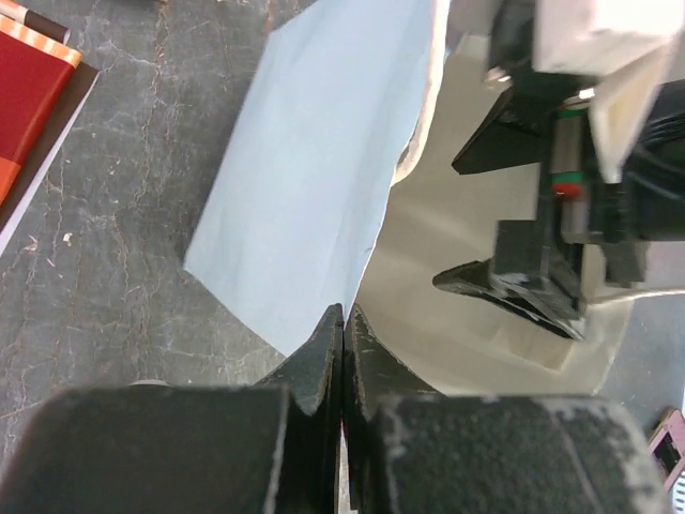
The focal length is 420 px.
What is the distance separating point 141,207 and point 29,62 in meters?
0.138

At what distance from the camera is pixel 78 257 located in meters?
0.340

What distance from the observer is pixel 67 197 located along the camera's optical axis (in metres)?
0.341

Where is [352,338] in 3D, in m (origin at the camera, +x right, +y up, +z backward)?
(0.001, -0.020, -0.107)

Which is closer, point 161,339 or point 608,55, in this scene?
point 608,55

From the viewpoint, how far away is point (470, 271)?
0.647 ft

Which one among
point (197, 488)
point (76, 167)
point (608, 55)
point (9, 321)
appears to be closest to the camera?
point (197, 488)

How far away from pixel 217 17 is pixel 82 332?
0.315 metres

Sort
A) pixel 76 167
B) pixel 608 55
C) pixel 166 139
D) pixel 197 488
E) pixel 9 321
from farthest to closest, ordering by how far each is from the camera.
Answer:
1. pixel 166 139
2. pixel 76 167
3. pixel 9 321
4. pixel 608 55
5. pixel 197 488

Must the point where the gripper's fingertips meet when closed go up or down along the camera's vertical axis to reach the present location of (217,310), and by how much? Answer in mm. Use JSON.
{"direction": "down", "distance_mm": 28}

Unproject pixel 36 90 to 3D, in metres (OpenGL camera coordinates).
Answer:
(-0.250, 0.135, -0.332)

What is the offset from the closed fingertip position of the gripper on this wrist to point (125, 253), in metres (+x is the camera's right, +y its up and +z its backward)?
(-0.187, 0.023, -0.205)

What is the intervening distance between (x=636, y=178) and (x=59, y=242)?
38.4 centimetres

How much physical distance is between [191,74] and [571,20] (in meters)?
0.382

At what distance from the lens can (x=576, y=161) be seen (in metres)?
0.125

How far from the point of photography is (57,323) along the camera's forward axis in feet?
1.080

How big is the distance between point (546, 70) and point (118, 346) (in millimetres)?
362

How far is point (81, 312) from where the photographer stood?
0.337 meters

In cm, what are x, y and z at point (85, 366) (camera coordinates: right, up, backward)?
(-21.2, -8.7, -33.4)

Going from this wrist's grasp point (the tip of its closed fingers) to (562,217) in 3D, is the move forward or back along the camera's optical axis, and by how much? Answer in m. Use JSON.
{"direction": "back", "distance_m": 0.020}

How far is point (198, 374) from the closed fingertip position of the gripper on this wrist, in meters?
0.268

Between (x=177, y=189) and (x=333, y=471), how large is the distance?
0.360 meters

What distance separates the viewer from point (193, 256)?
0.356 metres

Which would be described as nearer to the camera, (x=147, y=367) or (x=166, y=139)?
(x=147, y=367)

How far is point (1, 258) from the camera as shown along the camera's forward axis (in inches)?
12.56

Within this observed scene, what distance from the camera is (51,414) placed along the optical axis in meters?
0.033

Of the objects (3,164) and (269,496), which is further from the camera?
(3,164)
